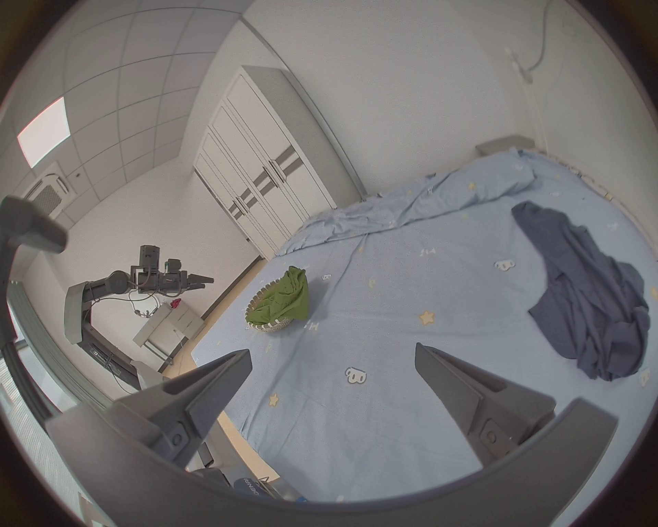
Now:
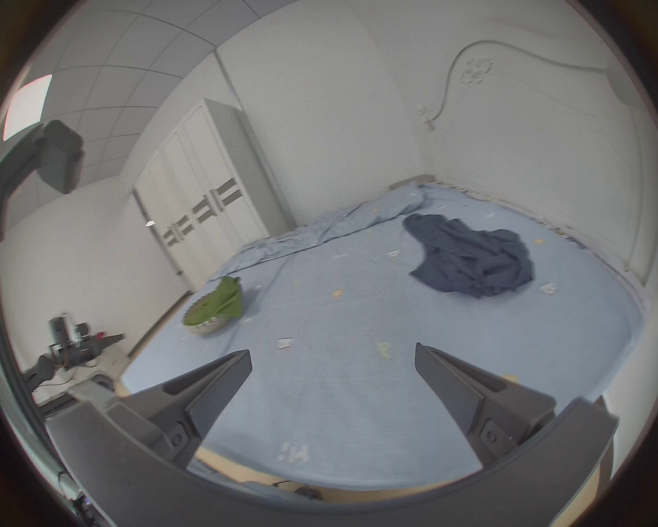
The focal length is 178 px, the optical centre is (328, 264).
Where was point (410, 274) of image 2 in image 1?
[528, 313]
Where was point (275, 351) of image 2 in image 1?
[343, 385]
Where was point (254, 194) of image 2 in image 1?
[315, 160]
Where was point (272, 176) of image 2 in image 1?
[335, 138]
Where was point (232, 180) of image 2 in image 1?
[291, 148]
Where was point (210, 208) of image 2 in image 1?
[271, 180]
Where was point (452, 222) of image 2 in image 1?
[580, 232]
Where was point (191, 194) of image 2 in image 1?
[250, 167]
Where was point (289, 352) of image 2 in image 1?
[360, 393]
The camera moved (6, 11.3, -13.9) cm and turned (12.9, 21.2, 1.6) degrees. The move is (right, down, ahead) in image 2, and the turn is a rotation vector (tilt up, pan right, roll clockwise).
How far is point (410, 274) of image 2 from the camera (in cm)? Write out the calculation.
Same point in image 1: (528, 313)
Lens distortion: too large to triangulate
Depth ≈ 45.2 cm
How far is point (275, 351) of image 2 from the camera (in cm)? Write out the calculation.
Same point in image 1: (343, 385)
Lens distortion: too large to triangulate
Depth ≈ 40.3 cm
